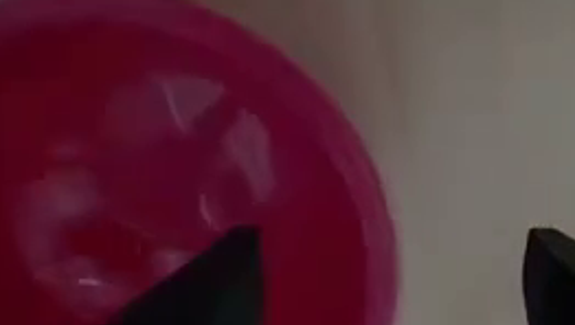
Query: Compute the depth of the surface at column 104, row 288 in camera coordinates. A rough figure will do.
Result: 8 inches.
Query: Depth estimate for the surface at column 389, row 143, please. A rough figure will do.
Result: 8 inches.
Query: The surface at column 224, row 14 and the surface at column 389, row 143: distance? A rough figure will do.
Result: 2 inches.
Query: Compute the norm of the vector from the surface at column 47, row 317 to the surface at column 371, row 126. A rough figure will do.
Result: 4 inches.
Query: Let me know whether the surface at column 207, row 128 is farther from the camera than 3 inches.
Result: Yes.
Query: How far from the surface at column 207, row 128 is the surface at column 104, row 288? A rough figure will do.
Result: 2 inches.
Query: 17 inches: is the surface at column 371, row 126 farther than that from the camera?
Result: No.
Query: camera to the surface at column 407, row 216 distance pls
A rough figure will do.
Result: 8 inches.
